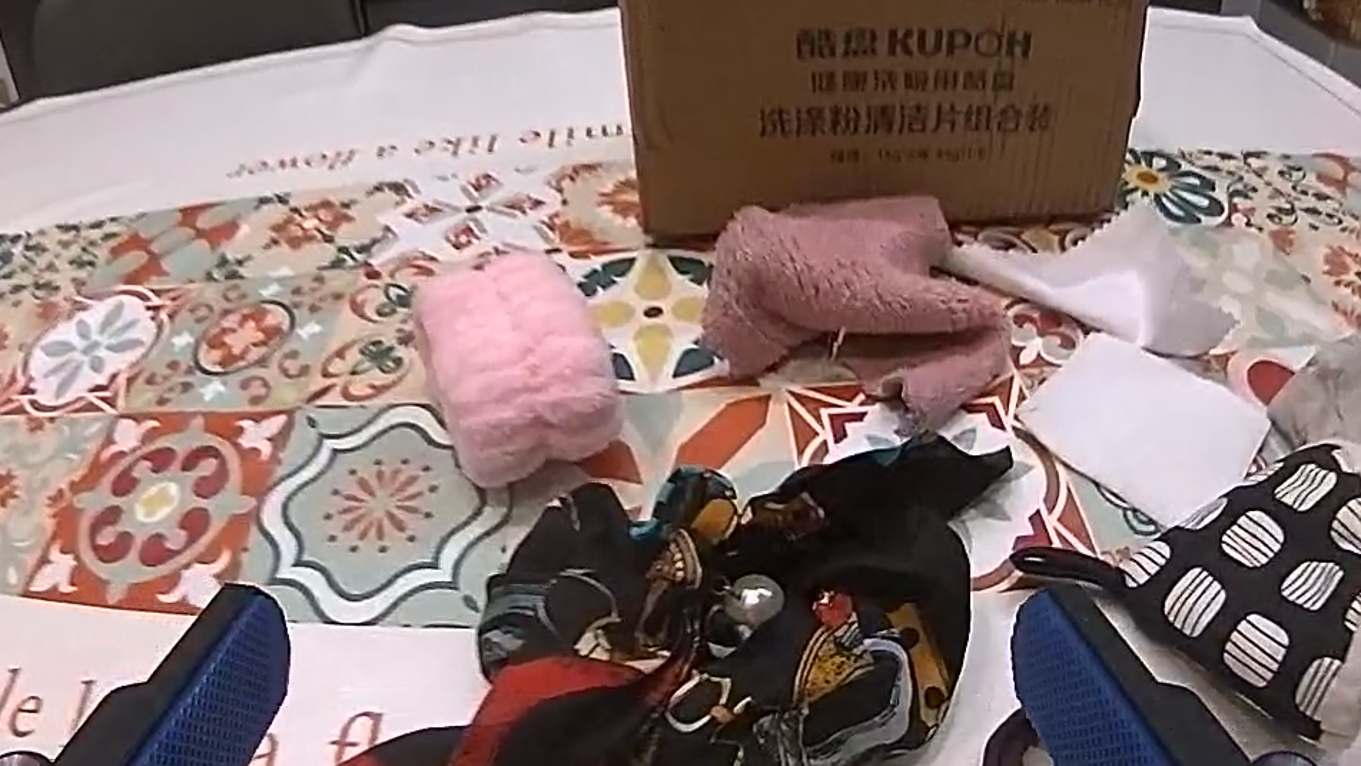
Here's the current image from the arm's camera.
- Because of the cardboard box at (910,29), which side of the frame is the safe lane, left or right?
- left
- Assuming x increases rightward, does the white cloth at (1125,417) have a larger x-coordinate than the image's centre pixel?
- yes
- Turning the picture 90 degrees clockwise into portrait, which half would hold the cardboard box at (910,29), the bottom or top?
- bottom
